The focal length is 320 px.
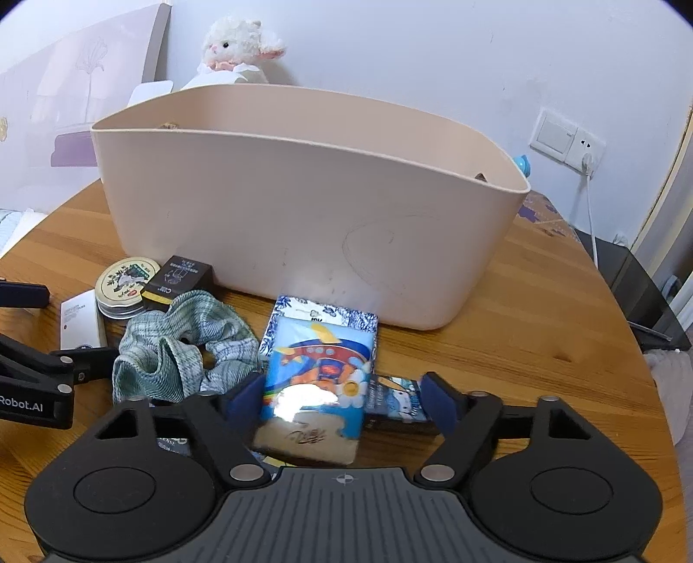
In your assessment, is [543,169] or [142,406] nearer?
[142,406]

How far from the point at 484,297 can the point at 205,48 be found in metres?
0.584

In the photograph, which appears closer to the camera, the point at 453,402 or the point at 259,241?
the point at 453,402

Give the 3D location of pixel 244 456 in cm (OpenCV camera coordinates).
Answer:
(-2.2, 3.3, 6.3)

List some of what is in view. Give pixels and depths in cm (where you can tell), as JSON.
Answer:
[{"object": "green checked scrunchie", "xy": [186, 346], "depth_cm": 14.7}, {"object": "blue-white pack", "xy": [325, 309], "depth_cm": 19.5}, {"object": "colourful tissue pack", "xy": [316, 381], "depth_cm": 14.3}, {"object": "cable", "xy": [584, 160]}, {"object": "small cartoon box", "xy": [396, 402], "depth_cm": 15.5}, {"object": "beige bin", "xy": [302, 208], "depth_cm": 15.3}]

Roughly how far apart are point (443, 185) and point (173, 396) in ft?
0.517

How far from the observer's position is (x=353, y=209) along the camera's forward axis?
0.150 meters

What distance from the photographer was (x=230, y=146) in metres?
0.132

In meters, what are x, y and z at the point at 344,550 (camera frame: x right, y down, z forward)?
(0.000, 0.037, 0.038)

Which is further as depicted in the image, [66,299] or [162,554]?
[66,299]

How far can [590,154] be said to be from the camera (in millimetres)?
469

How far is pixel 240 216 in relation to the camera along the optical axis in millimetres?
163

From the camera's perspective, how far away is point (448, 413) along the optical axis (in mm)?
104

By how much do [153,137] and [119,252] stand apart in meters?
0.151

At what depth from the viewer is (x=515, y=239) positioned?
36.7 centimetres

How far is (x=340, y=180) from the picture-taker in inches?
5.47

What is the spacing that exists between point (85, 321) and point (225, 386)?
116mm

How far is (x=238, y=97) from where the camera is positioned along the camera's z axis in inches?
11.19
